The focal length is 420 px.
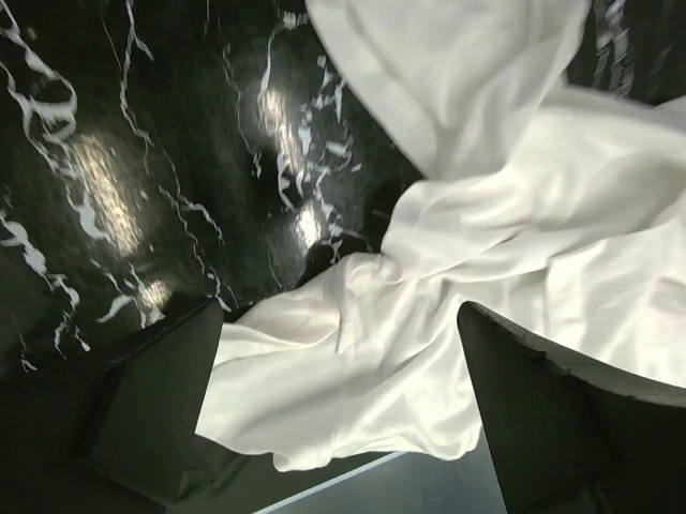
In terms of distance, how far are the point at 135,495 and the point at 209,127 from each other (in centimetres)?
18.1

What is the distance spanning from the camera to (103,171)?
213 millimetres

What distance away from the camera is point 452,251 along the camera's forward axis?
0.852ft

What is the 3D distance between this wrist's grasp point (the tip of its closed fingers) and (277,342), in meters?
0.12

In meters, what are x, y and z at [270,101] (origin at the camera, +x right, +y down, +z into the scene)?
(-0.040, -0.087, 0.226)

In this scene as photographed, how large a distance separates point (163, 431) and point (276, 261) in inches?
6.20

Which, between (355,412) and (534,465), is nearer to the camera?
(534,465)

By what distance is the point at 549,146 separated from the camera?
243 millimetres

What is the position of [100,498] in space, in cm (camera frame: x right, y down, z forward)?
(-4.7, 4.6, 8.0)

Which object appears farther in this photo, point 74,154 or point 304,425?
point 304,425

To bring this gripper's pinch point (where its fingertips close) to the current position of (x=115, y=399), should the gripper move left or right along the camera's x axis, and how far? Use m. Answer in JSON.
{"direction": "left", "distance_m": 0.044}

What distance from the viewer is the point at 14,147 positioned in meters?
0.20

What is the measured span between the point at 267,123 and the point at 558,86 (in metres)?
0.18

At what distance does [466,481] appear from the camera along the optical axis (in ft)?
1.22

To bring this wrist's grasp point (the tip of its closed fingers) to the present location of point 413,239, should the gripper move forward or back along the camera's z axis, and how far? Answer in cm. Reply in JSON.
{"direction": "forward", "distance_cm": 9.8}

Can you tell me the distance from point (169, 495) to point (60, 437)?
0.05 metres

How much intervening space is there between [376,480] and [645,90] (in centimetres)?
35.9

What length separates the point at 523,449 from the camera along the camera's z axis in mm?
98

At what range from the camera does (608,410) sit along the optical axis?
66 mm

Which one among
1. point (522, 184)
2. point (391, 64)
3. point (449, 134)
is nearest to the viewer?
point (391, 64)

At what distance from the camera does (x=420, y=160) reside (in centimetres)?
26.0

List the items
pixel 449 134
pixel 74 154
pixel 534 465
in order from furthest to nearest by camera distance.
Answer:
pixel 449 134, pixel 74 154, pixel 534 465

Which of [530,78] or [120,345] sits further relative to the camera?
[530,78]

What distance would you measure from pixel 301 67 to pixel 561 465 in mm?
215

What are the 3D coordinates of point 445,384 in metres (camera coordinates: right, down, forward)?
(0.075, 0.092, 0.309)

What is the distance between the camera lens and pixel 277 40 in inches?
8.57

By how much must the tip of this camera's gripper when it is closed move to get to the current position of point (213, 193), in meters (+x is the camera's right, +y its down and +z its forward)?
(-0.071, -0.057, 0.084)
